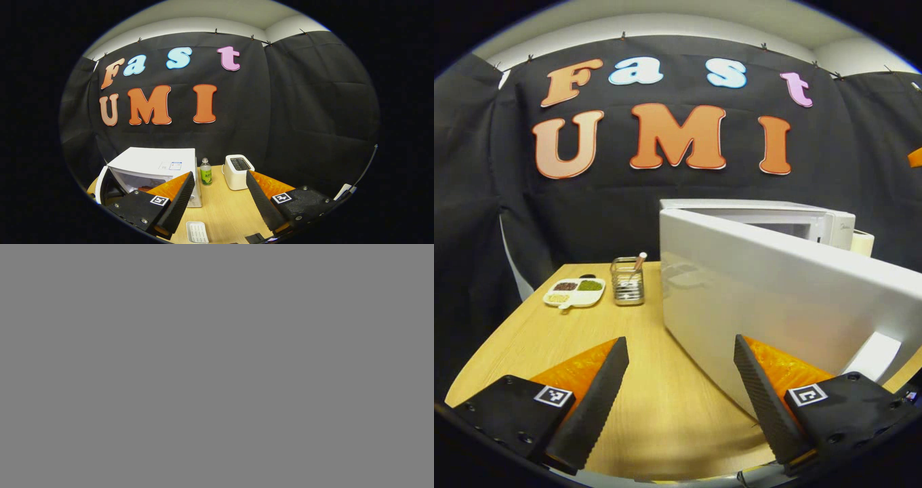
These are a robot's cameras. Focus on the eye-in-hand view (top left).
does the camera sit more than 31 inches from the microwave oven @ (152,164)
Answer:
Nope
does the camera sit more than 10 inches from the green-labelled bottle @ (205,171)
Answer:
Yep
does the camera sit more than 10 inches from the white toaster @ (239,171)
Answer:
Yep
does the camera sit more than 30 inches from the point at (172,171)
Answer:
Nope
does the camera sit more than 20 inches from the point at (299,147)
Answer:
Yep
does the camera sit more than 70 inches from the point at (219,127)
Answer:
Nope
